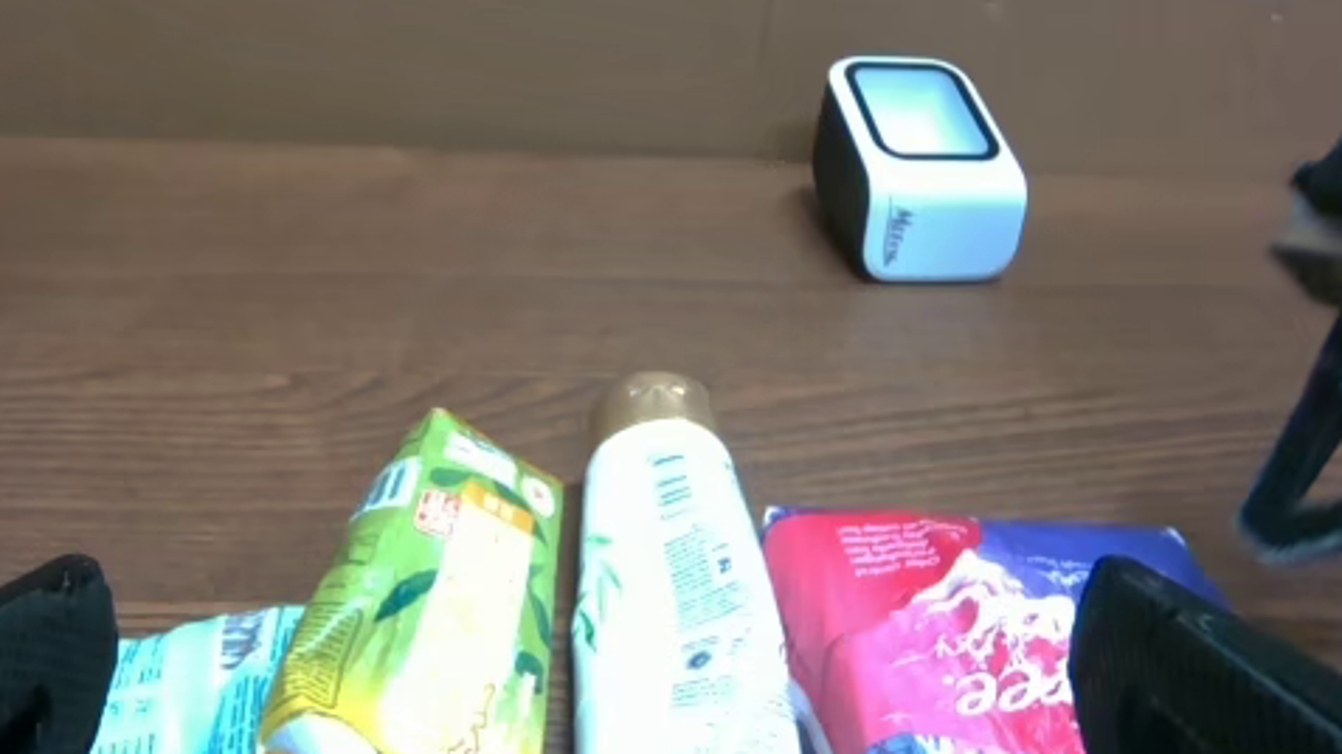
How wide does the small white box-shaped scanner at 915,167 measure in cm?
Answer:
~11 cm
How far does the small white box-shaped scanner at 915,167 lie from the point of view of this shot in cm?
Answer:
~48 cm
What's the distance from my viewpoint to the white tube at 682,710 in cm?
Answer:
~23 cm
